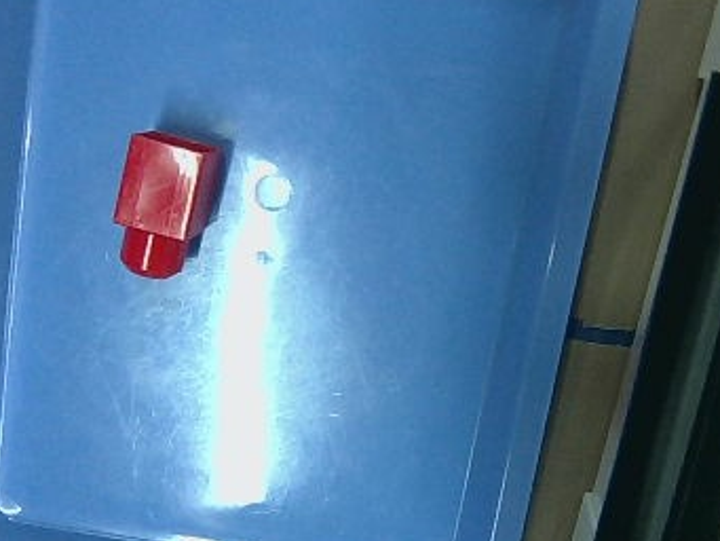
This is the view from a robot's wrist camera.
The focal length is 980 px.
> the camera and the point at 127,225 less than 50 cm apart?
Yep.
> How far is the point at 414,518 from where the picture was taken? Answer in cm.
44.9 cm.
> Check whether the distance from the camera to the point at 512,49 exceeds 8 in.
Yep.
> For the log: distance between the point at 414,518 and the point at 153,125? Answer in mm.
211 mm.
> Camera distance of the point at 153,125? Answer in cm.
42.4 cm.
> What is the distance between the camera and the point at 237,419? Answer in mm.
446 mm.
